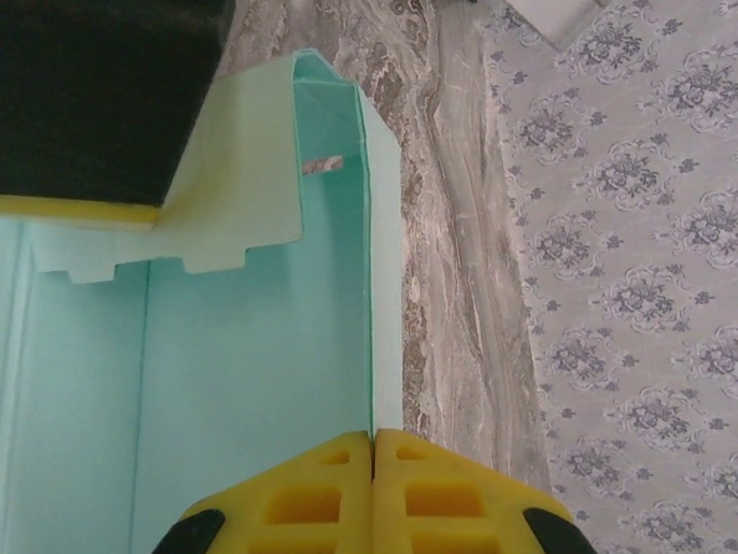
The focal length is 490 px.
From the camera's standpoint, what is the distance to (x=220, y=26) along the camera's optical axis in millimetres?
62

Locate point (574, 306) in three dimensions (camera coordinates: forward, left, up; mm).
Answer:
(485, -205, -29)

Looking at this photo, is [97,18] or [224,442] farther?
[224,442]

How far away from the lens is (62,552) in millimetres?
140

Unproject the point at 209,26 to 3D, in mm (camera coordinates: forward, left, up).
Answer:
(61, 20, 32)

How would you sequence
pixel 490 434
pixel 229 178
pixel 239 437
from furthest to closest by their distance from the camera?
pixel 490 434 > pixel 239 437 > pixel 229 178

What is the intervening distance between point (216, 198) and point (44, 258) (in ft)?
0.205

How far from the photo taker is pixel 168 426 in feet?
0.515

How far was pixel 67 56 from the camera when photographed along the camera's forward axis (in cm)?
6.1

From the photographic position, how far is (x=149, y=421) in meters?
0.160

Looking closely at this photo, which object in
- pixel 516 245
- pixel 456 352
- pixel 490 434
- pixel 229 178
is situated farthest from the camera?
pixel 516 245

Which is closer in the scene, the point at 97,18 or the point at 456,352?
the point at 97,18

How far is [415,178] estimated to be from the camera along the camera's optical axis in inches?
13.03

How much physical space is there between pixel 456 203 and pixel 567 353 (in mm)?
226

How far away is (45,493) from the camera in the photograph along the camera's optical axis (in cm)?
13.6

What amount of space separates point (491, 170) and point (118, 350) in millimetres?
361

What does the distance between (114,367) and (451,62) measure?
0.347 m

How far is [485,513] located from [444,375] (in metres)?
0.281

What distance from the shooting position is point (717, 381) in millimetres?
421

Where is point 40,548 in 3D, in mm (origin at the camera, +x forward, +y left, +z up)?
(135, 92, -76)

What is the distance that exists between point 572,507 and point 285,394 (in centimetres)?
50.3

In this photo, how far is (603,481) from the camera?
1.637 feet

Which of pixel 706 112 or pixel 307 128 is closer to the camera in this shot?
pixel 307 128
